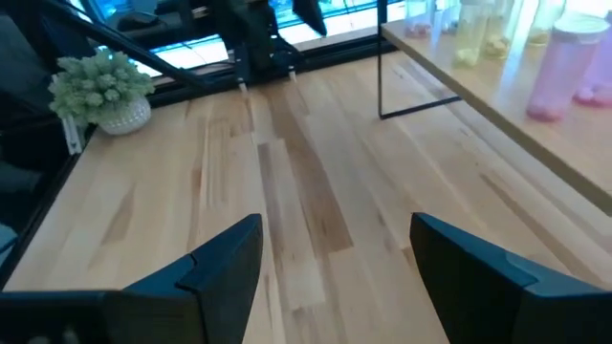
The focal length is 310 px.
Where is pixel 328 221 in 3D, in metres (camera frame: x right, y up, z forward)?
(0.019, -0.056, 0.365)

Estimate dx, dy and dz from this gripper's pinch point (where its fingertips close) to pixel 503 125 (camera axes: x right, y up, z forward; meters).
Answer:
(0.132, 0.054, 0.121)

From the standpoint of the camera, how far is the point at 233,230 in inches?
3.58

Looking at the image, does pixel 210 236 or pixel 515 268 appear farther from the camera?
pixel 210 236

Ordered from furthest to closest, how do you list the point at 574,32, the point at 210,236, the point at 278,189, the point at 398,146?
1. the point at 398,146
2. the point at 278,189
3. the point at 210,236
4. the point at 574,32

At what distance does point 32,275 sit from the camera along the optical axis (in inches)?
14.34

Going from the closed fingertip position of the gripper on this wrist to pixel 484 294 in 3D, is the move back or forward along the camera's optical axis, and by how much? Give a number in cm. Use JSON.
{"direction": "back", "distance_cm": 4.1}

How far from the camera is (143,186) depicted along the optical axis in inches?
18.09

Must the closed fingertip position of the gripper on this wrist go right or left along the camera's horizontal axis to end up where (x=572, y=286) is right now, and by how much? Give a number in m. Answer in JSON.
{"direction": "right", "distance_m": 0.038}

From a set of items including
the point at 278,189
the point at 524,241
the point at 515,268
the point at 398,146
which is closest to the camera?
the point at 515,268

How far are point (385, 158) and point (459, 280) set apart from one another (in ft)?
1.19

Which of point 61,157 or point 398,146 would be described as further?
point 61,157

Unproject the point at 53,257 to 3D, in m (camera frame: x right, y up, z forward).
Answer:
(-0.323, -0.104, 0.381)

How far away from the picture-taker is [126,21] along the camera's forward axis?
0.88 metres

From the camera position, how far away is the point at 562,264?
28.8 centimetres

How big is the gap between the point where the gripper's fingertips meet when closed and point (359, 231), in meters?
0.25

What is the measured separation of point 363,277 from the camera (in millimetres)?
306

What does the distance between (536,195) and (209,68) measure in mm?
669

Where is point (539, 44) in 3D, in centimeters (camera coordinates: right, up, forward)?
(22.3, 12.7, 30.2)

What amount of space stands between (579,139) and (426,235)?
0.586ft

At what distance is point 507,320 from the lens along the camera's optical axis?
2.41 inches

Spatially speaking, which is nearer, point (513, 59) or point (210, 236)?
point (513, 59)

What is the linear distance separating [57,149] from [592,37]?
2.601 ft

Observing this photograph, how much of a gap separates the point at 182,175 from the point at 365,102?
32.6 cm

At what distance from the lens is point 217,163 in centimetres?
47.4

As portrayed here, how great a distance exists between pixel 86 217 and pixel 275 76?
424 millimetres

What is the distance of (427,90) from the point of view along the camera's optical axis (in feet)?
1.79
